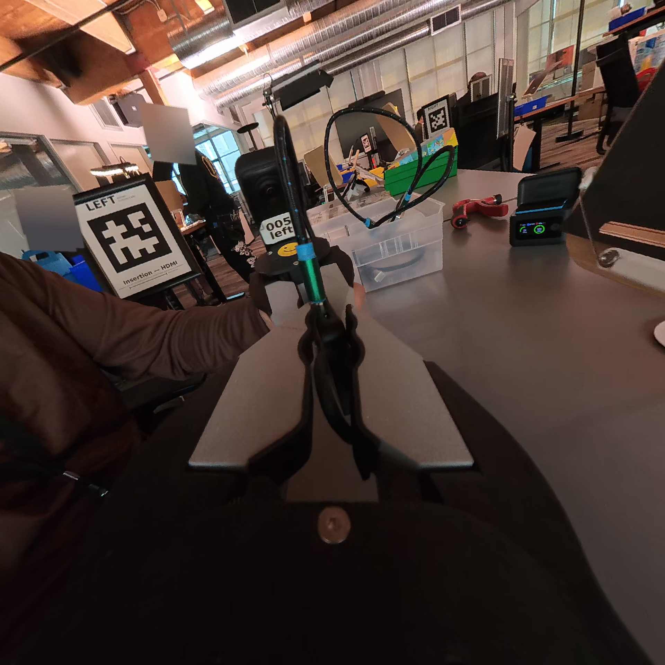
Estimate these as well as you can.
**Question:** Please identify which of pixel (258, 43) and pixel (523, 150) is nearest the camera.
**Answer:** Pixel (523, 150).

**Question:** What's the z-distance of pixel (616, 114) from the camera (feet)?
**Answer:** About 6.2ft.

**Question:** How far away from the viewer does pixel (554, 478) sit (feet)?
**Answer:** About 0.6ft.

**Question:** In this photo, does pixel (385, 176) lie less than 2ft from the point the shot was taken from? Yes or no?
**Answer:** No.

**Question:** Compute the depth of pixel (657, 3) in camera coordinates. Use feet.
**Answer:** About 10.7ft.

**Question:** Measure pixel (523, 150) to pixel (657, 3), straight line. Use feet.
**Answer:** About 7.8ft.

